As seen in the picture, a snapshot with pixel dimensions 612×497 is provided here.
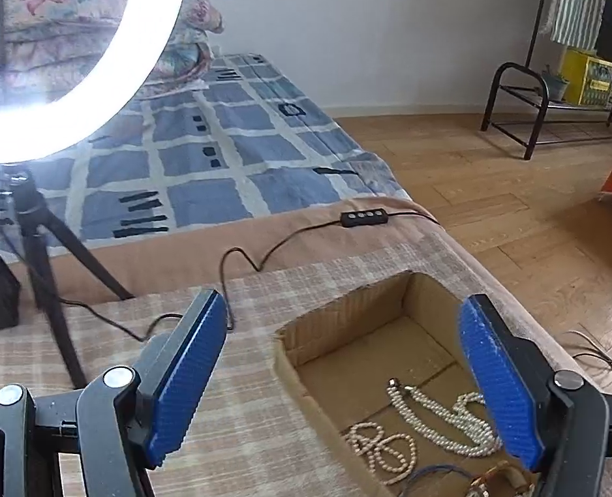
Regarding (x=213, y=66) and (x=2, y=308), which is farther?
(x=213, y=66)

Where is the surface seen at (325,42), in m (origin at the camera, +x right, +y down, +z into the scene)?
(0.069, -0.831, 1.477)

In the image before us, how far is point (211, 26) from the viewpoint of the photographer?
34.47 inches

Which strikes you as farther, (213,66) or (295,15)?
(295,15)

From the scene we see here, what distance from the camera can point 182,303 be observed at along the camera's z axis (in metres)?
0.419

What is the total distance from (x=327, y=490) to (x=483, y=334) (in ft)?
0.825

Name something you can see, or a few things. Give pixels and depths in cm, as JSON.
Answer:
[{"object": "tripod", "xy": [37, 261], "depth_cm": 28.3}, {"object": "box", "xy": [430, 298], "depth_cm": 38.9}]

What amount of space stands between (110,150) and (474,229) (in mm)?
996

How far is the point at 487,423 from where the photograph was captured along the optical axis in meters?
0.314

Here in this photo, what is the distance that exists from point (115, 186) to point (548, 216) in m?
1.308

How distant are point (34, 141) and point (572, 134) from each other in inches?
96.50

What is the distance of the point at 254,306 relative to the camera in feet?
1.401

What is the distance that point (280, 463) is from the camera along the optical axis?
294 mm

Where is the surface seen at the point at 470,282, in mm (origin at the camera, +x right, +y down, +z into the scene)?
(198, 46, 461)

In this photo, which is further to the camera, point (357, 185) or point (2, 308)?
point (357, 185)

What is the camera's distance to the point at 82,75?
82.4cm

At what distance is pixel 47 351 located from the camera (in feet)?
1.128

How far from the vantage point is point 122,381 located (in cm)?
7.6
